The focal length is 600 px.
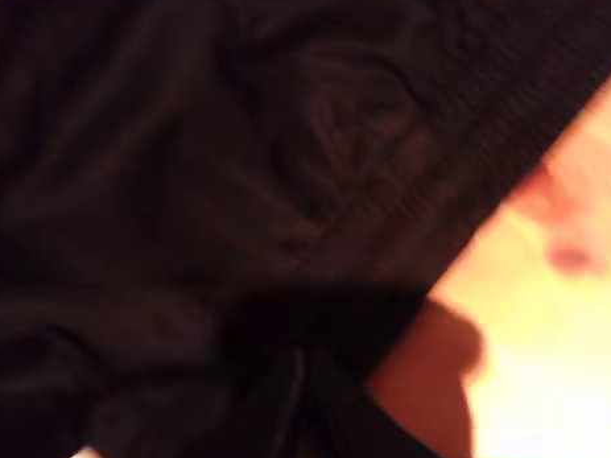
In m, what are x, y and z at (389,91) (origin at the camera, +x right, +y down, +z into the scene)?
(0.035, -0.057, 0.251)

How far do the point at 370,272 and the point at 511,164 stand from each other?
2.70 inches

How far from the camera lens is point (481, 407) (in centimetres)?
21.8

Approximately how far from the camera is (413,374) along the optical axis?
226mm

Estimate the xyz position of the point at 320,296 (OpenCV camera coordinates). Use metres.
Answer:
(0.006, 0.026, 0.233)

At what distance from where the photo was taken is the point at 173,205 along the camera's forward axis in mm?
256

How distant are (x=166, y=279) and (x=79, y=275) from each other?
4.0cm

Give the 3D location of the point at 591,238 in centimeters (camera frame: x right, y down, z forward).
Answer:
(10.7, 0.4, 22.6)

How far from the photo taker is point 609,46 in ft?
0.786

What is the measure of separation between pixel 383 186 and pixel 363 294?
0.044 metres

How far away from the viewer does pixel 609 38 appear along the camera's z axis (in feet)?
0.788

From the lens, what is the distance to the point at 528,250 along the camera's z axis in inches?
9.05

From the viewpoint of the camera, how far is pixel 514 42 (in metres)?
0.245

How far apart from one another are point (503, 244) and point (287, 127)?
0.324ft

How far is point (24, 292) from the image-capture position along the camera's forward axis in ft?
0.852

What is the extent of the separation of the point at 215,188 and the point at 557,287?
0.140 m

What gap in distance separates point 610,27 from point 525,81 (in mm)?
40

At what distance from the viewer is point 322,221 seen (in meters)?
0.242
